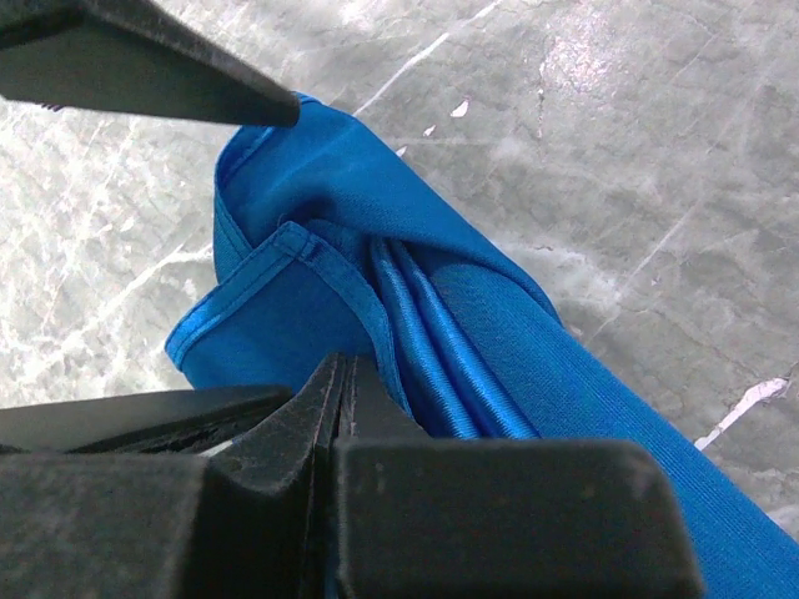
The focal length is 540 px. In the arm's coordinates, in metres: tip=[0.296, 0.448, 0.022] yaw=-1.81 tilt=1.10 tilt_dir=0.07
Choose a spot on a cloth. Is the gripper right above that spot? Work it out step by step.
Cloth: at (360, 273)
Spot straight below the gripper: (372, 365)
Gap right in the image: about 0.007 m, after correcting for the viewing angle (in raw pixels, the point is left of the landing spot)
Gap up in the image: about 0.023 m
Image right, in the arm's axes = (cos(yaw), sin(yaw)) = (cos(-1.81), sin(-1.81)) = (-0.237, -0.972)
Image up, in the arm's axes = (-sin(yaw), cos(yaw)) = (0.972, -0.237)
Move = gap right * image right + gap up * image up = 0.007 * (-0.237, -0.972) + 0.023 * (0.972, -0.237) = (0.021, -0.012) m
Goal = tip + move = (0.296, 0.448) + (0.021, -0.012) = (0.317, 0.436) m
Length of the move = sqrt(0.021^2 + (-0.012)^2) = 0.024 m
Lined up (within 0.02 m)? 0.024 >= 0.02, so no
